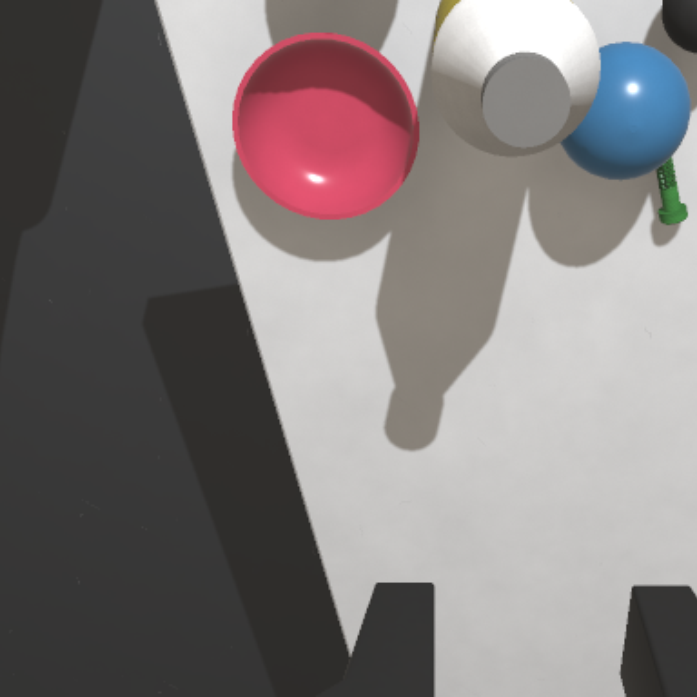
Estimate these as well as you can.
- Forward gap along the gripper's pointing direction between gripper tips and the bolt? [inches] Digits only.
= 16.3
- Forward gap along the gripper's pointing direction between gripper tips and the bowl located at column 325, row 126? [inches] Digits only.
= 16.7
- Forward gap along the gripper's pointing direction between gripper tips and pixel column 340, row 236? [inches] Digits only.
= 17.0
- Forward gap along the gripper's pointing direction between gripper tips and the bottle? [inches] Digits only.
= 9.7
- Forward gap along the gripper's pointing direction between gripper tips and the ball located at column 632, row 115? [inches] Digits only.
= 14.2
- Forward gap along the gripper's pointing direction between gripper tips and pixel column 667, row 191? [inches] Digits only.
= 16.3
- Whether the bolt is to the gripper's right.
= Yep.
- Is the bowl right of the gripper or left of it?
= left
